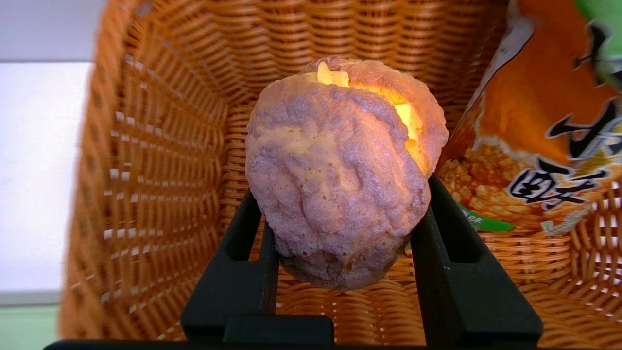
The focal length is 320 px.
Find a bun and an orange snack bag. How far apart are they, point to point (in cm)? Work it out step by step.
Bun: pixel (340, 169), depth ≈ 8.3 cm
Orange snack bag: pixel (544, 145), depth ≈ 12.2 cm
Gap in the image plane ≈ 8.3 cm
Depth gap = 12.2 - 8.3 = 3.9 cm
Straight-line distance = √(gap in the image plane² + depth gap²) = √(8.3² + 3.9²) = 9.2 cm
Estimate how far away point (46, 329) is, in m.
0.187
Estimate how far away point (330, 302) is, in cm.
17.7
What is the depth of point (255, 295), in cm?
7.9
